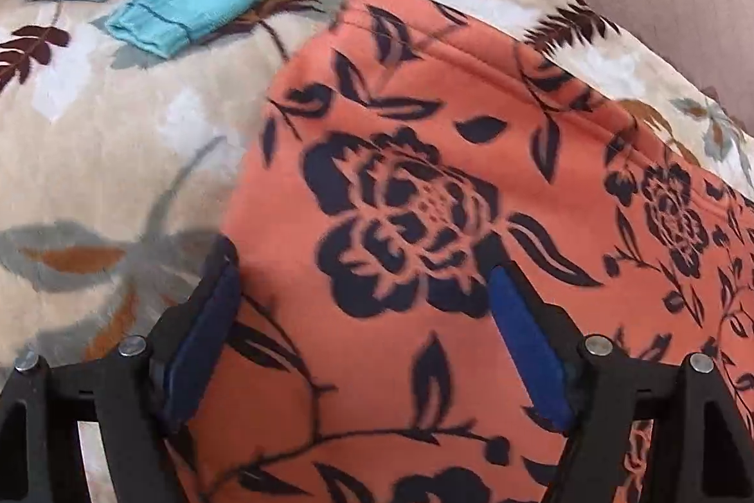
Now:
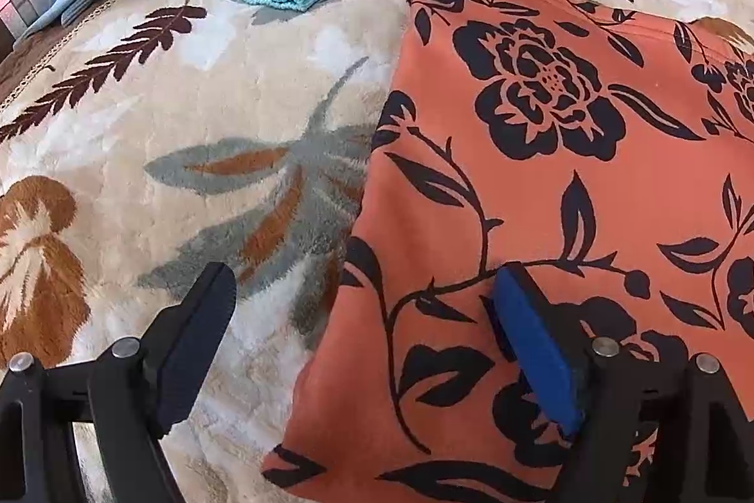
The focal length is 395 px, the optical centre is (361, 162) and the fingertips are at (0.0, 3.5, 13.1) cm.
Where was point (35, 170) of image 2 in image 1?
out of view
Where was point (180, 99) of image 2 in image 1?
[24, 157]
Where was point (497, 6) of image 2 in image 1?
[378, 104]
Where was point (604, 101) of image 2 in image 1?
[494, 238]
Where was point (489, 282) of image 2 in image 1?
[322, 450]
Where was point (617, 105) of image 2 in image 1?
[508, 245]
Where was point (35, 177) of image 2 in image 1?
out of view
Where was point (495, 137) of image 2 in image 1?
[336, 292]
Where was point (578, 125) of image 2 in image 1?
[452, 272]
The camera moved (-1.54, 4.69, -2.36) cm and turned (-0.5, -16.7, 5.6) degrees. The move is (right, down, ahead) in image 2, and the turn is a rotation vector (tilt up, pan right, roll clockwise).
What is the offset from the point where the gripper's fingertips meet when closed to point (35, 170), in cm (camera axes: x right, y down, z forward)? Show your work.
In image 1: out of view, so can't triangulate
Depth: about 17.9 cm
Right of the camera: about -19.8 cm
Down from the camera: about 0.5 cm
From the fingertips = (right, down, depth) - fingertips = (-19.8, 0.5, 17.9) - (0.0, 3.5, 13.1) = (-19.8, -3.0, 4.8) cm
Between the fingers? no
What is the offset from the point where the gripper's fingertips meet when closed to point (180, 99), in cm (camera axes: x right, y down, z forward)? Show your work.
In image 1: (24, 157)
Lens distortion: too large to triangulate
Depth: about 20.8 cm
Right of the camera: about -10.4 cm
Down from the camera: about -3.6 cm
From the fingertips = (right, down, depth) - fingertips = (-10.4, -3.6, 20.8) - (0.0, 3.5, 13.1) = (-10.4, -7.1, 7.7) cm
Between the fingers? no
